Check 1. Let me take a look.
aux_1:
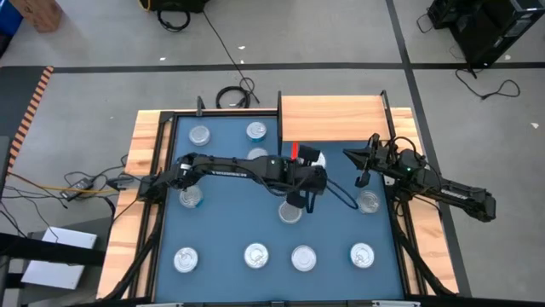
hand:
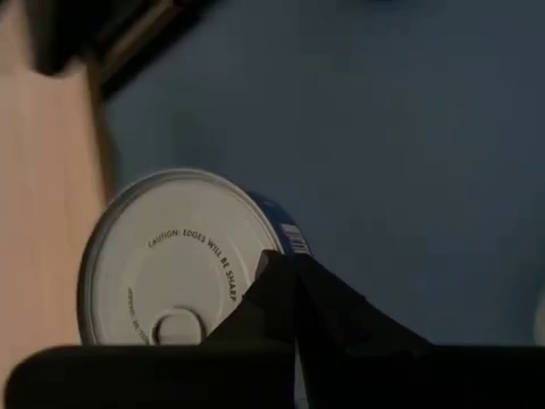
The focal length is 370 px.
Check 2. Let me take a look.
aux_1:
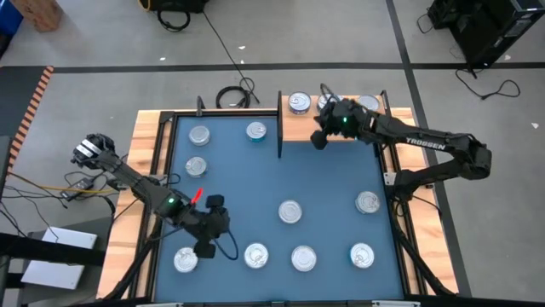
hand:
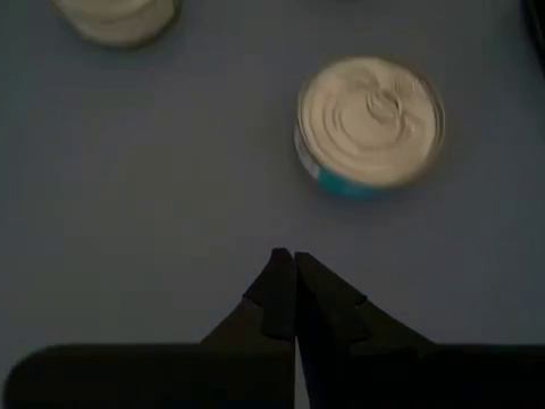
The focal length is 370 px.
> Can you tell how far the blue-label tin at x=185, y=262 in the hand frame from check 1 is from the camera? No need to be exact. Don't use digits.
twelve centimetres
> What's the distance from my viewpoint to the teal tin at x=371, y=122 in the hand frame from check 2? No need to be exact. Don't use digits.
twenty-two centimetres
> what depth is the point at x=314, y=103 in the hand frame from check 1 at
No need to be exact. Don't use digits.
thirty centimetres
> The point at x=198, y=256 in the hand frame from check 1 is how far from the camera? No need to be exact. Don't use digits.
twelve centimetres
